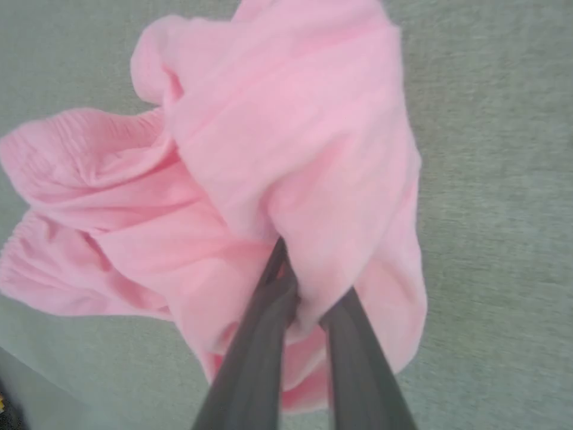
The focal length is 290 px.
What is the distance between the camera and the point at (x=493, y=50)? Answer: 112 mm
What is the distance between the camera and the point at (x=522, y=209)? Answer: 112 mm
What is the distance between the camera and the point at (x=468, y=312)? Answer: 122 mm
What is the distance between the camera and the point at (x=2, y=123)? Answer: 251 mm
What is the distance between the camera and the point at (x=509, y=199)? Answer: 113 mm
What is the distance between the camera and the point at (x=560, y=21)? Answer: 103 mm
